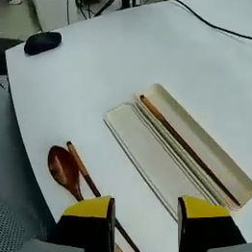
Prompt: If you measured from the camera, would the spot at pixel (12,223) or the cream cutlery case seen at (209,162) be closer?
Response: spot at pixel (12,223)

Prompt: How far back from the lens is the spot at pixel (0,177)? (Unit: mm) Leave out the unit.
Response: 230

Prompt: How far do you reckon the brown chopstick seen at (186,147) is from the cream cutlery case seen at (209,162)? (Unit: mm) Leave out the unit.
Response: 39

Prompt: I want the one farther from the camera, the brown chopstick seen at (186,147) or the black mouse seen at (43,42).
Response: black mouse

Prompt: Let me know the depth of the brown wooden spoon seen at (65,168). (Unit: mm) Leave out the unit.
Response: 263

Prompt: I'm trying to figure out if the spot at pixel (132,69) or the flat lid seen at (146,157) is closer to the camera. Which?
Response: flat lid seen at (146,157)

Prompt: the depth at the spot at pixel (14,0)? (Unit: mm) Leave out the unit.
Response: 2873

